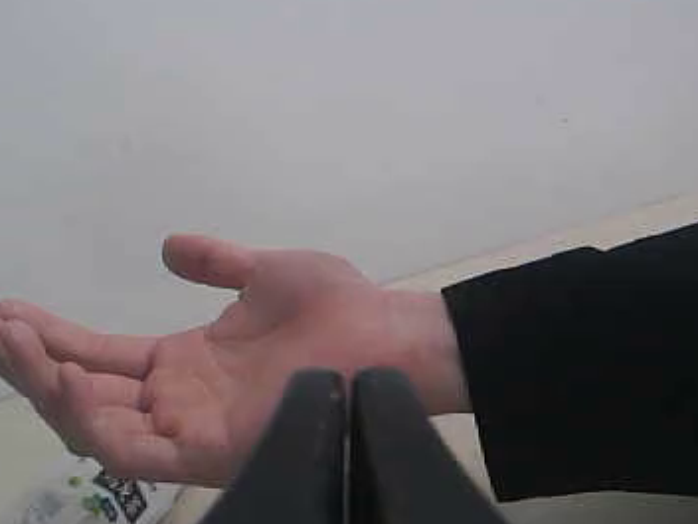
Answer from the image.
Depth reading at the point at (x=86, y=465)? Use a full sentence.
From where the picture was taken, the point at (x=86, y=465) is about 51.0 centimeters away.
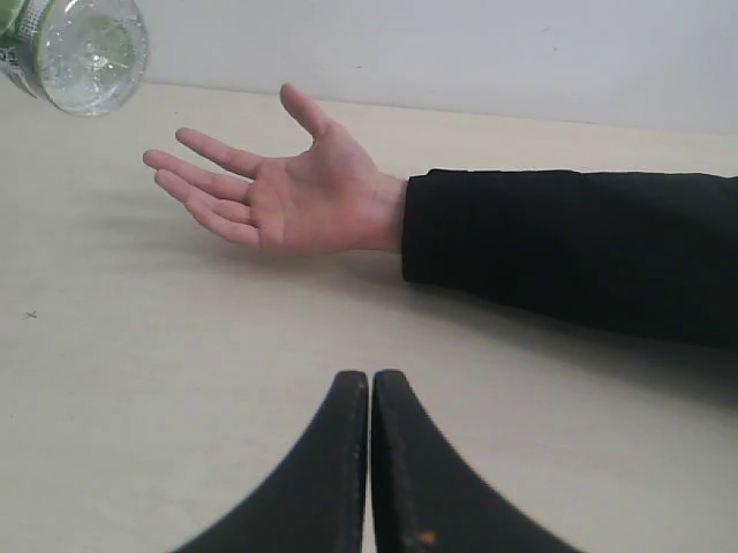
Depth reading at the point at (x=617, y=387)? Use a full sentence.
From where the picture was taken, the point at (x=617, y=387) is about 37.4 centimeters away.
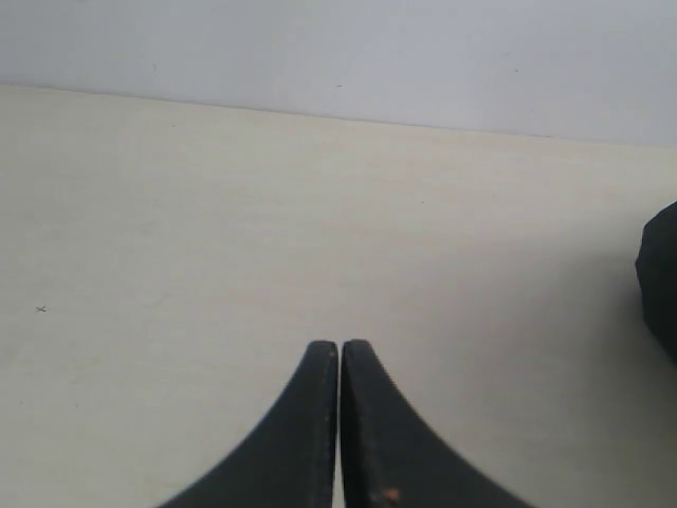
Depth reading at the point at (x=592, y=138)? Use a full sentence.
From where the picture was taken, the point at (x=592, y=138) is about 65.2 centimeters away.
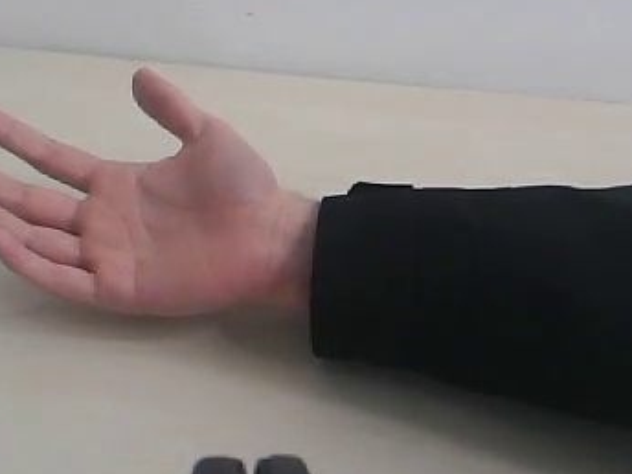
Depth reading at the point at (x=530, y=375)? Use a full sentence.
From where the picture was taken, the point at (x=530, y=375) is about 37.6 centimeters away.
